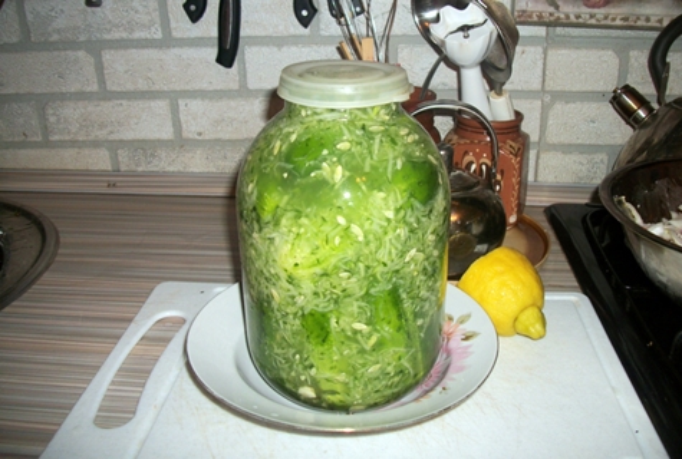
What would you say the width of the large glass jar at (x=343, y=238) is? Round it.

That'd be about 14 cm.

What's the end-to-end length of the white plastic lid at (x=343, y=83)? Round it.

9 cm.

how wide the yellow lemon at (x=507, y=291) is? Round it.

About 5 cm across.

